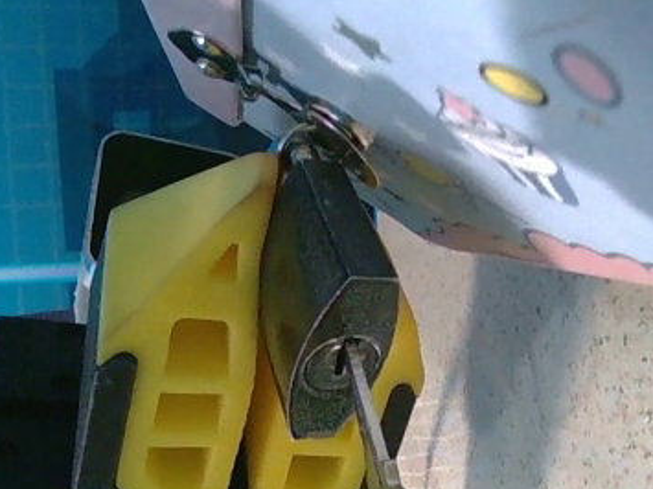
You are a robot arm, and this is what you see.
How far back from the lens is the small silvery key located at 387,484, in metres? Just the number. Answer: 0.09
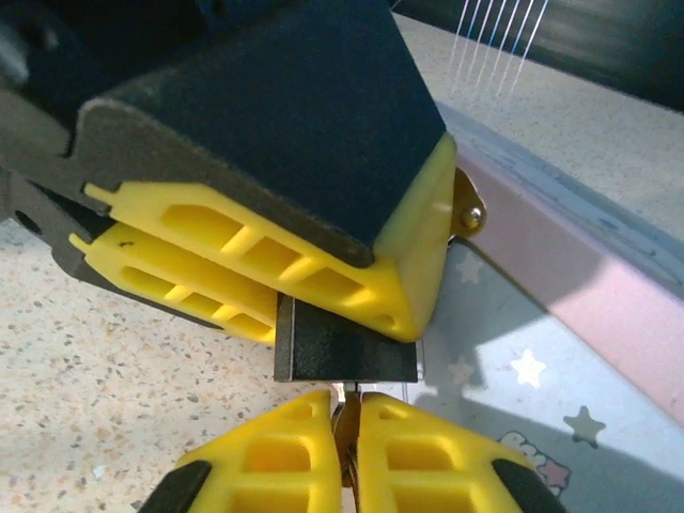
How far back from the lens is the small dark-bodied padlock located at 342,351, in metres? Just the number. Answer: 0.08
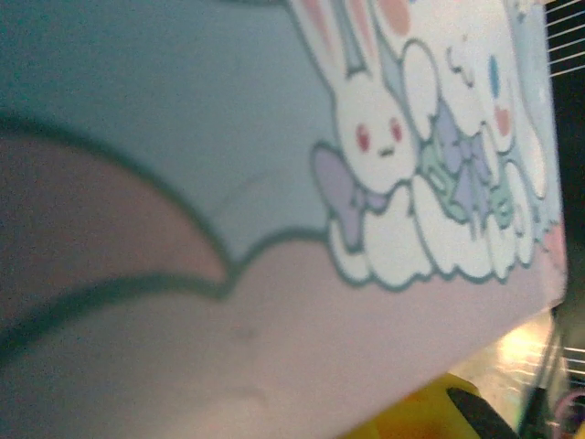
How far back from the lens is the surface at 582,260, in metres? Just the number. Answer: 0.54
